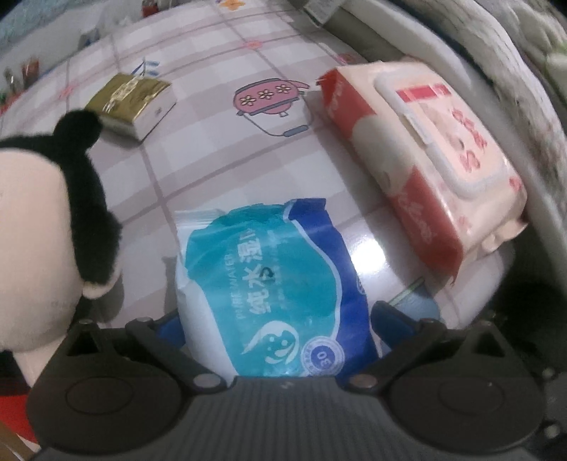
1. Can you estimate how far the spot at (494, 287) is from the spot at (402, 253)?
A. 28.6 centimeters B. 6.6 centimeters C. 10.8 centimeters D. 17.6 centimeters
C
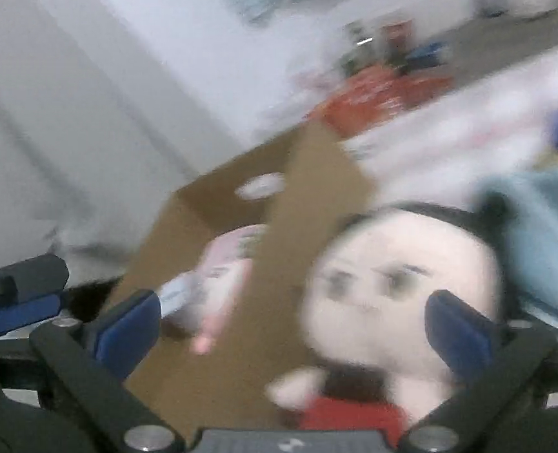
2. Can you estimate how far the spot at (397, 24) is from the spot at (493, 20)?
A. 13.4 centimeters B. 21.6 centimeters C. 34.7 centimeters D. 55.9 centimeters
C
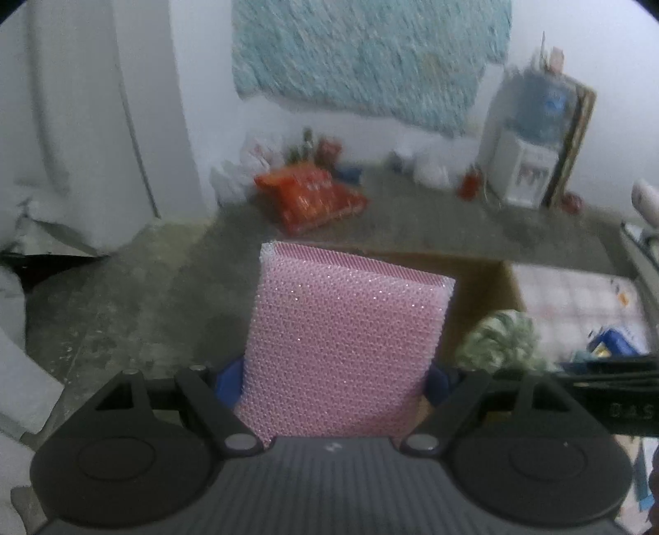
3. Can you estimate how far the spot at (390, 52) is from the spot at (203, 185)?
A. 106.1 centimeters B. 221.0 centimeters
A
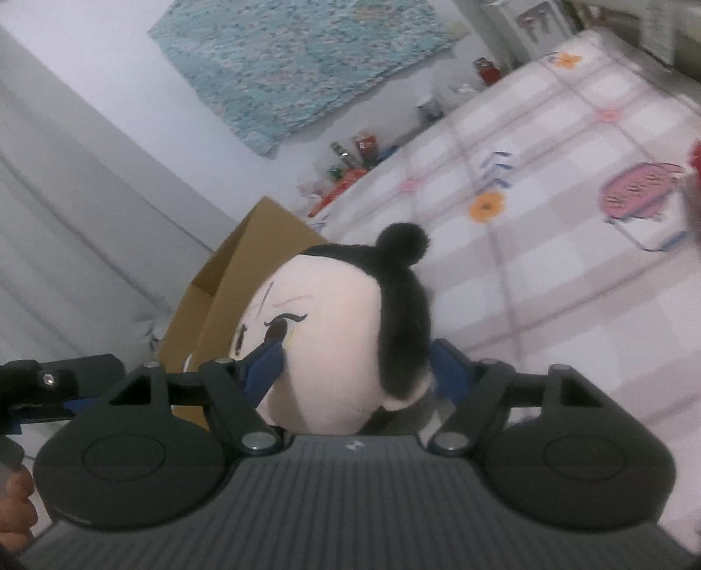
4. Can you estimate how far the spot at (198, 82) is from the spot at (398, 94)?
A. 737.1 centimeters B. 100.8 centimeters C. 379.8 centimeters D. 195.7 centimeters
B
